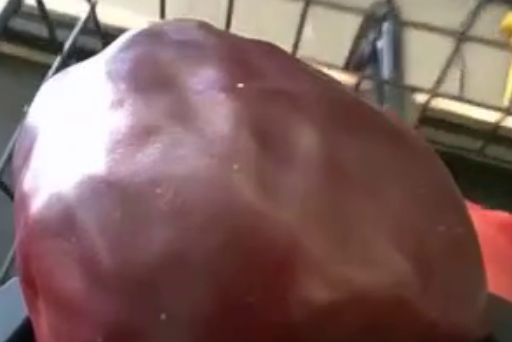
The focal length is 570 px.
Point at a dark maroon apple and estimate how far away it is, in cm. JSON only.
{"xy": [239, 259], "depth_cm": 6.0}
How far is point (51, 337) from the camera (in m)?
0.068
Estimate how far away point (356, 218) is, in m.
0.065
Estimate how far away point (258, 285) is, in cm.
6.0
